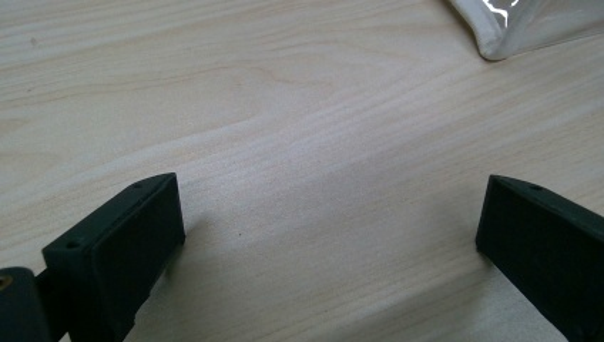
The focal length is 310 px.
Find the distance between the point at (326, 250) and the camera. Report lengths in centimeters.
It's roughly 10.2 centimeters from the lens.
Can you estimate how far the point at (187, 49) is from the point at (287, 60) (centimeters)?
Approximately 4.5 centimeters.
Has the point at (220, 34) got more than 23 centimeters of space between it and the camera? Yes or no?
no
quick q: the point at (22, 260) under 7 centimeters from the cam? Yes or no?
no
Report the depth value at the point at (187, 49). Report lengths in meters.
I'd say 0.138 meters.
